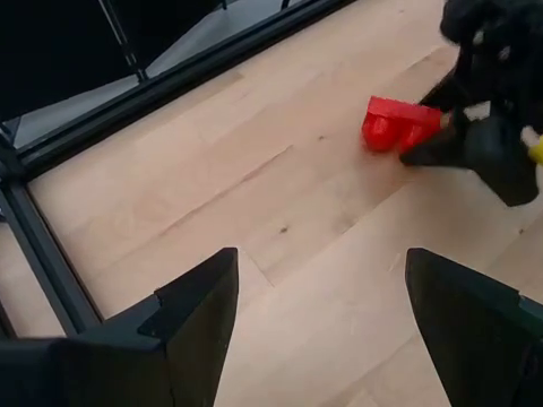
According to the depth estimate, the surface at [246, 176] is 33.1 centimetres from the camera.
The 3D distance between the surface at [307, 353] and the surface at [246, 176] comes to 15.7 centimetres.
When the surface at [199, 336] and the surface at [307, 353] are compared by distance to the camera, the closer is the surface at [199, 336].
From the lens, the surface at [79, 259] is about 30.4 centimetres away.
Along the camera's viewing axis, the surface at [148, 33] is 138.8 centimetres out.
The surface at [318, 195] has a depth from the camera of 32.0 centimetres.
